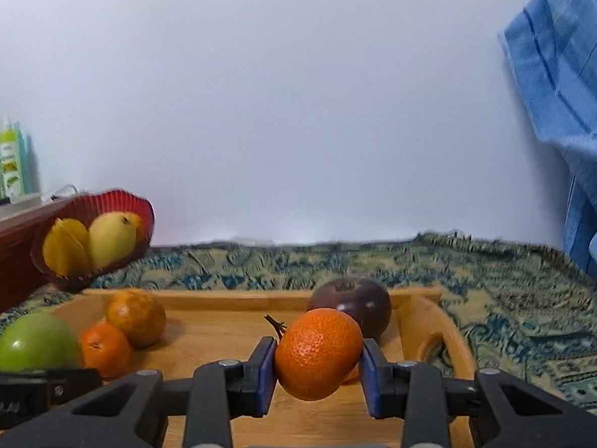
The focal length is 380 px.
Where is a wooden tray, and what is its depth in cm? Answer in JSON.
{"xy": [212, 325], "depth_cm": 33.2}
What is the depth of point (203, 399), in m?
0.076
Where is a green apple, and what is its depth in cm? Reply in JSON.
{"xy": [38, 341], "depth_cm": 16.6}
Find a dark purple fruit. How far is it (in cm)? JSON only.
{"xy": [361, 298], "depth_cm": 27.6}
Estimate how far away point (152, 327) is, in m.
0.287
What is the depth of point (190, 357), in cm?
28.6
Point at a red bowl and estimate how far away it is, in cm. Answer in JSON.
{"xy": [88, 206], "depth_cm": 60.1}
